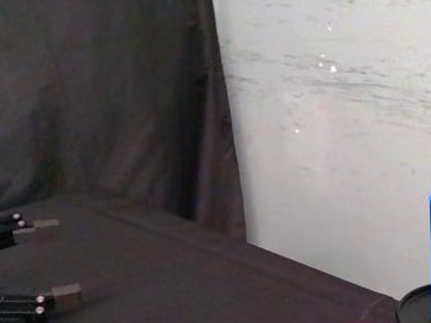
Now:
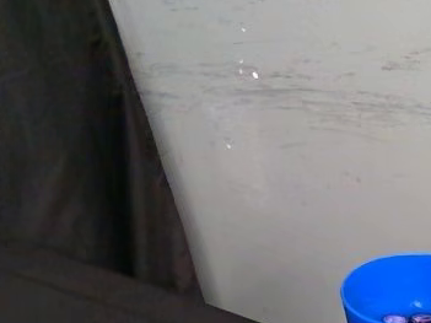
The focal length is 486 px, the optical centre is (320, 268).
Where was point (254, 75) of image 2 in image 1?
[332, 69]
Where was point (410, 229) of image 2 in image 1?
out of view
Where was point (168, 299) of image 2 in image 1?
[241, 246]
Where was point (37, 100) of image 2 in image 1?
[140, 68]
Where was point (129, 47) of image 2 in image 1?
[220, 34]
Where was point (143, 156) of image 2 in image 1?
[217, 132]
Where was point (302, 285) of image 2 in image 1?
[345, 266]
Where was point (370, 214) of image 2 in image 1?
[419, 203]
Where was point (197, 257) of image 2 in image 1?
[248, 233]
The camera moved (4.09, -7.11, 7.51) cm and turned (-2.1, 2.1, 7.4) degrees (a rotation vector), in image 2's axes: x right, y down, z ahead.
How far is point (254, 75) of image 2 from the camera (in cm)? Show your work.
Match in image 1: (332, 69)
Lens distortion: small
Without the rotation = (332, 69) rotated by (2.1, -2.1, -7.4) degrees = (287, 49)
Parallax in x = 287 - 254 = 33 px
Pixels from centre = 287 - 320 = -33 px
Depth = (focal length * move right - pixels from centre * move ahead) / parallax = (486 * 4.09 - (-33) * 7.51) / 33 = (1987.74 - (-247.83)) / 33 = 2235.57 / 33 = 67.7 cm
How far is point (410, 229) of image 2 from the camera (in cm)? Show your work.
Match in image 1: out of view, so can't triangulate
Depth ≈ 65.5 cm
